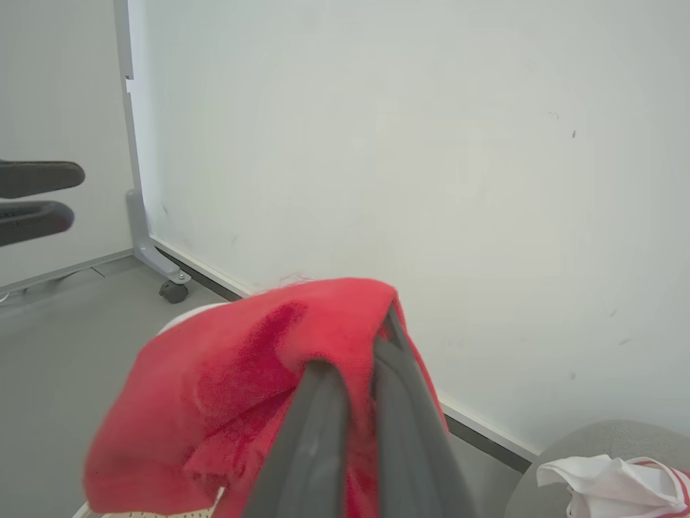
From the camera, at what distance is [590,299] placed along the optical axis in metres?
0.462

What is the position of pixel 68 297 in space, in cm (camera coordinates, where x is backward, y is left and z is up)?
(-90.5, 68.8, -9.7)

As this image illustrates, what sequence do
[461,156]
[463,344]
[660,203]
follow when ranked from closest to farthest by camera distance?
[660,203]
[461,156]
[463,344]

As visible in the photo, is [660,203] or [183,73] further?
[183,73]

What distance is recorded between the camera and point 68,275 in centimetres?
97.7

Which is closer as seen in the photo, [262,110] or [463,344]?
[463,344]

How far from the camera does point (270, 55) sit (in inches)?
25.96

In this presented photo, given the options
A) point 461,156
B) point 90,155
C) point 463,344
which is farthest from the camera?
point 90,155

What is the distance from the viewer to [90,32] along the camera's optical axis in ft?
2.488

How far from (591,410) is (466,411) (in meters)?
0.215

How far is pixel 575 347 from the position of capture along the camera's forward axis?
48.9cm

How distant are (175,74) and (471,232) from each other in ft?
2.398

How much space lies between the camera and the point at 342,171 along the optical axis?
0.642 m

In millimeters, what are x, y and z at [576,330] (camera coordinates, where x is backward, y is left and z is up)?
(-483, -346, -106)

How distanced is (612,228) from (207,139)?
31.41 inches

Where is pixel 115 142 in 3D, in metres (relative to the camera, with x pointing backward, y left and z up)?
(-0.864, 0.531, 0.268)

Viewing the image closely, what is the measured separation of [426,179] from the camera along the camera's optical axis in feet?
1.824

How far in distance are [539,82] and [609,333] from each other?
35.8 cm

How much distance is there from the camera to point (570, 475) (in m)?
0.263

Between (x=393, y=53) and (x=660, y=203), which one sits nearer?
(x=660, y=203)

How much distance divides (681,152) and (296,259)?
65.3 cm

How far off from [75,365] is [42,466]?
220 millimetres

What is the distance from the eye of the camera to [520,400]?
1.854 ft
